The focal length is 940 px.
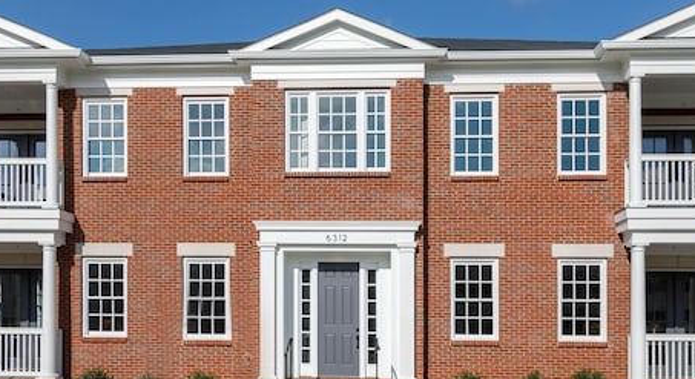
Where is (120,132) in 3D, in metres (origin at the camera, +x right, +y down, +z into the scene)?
(-4.47, -1.12, 18.62)

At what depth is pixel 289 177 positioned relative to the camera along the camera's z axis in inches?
690

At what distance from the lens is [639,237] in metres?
17.0

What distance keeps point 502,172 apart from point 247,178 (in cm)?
488

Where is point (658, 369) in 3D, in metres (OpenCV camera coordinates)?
(5.84, 3.36, 17.68)

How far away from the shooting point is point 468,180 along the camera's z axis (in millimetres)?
17983

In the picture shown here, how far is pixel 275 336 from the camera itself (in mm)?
17287

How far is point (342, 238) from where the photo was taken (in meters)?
17.4

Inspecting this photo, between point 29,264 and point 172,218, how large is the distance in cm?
351

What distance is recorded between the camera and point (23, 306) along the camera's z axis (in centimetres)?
1979

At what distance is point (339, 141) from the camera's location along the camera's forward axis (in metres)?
17.6

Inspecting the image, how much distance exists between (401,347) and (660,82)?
705 cm

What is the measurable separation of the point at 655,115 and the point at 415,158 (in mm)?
5381

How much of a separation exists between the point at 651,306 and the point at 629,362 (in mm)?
2291

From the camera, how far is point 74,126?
1854cm

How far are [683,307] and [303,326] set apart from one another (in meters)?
7.76

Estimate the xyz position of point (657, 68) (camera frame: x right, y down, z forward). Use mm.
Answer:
(5593, -2187, 17051)

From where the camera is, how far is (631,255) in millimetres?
17382
